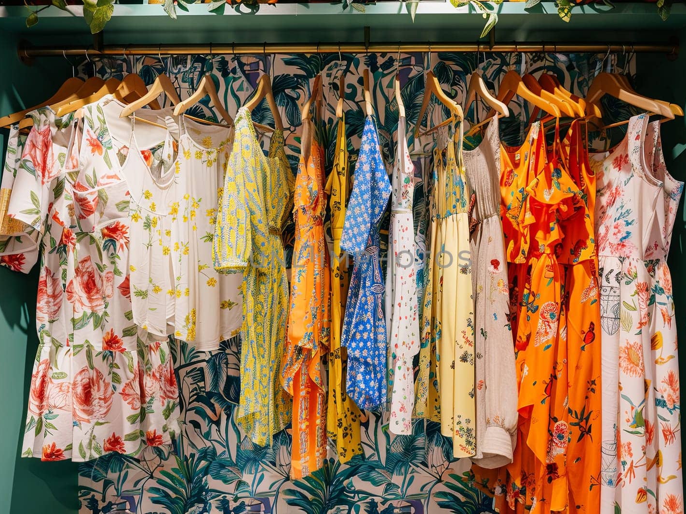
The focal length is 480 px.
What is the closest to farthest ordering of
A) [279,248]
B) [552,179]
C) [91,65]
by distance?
[552,179]
[279,248]
[91,65]

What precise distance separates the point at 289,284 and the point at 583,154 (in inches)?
39.4

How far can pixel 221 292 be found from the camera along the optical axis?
1500 mm

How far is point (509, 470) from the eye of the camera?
4.33 ft

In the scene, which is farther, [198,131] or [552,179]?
[198,131]

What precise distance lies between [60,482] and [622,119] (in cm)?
226

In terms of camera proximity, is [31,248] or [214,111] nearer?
[31,248]

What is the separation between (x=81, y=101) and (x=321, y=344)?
0.99 metres

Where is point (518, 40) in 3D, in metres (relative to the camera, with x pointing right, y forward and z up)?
(0.54, 1.45, 0.67)

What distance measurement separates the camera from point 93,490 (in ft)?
5.86

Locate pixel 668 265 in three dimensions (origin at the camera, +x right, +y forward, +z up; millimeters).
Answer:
(944, 1350, -24)

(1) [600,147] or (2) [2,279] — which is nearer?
(2) [2,279]

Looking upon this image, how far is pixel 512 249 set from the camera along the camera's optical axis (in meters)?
1.29

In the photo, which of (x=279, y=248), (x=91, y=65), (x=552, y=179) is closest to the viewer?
(x=552, y=179)

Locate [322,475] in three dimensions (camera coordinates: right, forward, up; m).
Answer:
(-0.07, 1.72, -0.79)

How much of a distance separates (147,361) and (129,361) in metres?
0.07

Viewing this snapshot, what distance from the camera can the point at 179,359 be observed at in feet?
5.74

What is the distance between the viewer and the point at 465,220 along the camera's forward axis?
129 centimetres

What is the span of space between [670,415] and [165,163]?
1.53 m

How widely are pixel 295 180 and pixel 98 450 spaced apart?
983 mm

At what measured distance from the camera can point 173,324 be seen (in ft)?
4.63

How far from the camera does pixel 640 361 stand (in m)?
1.18

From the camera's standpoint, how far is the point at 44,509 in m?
1.54
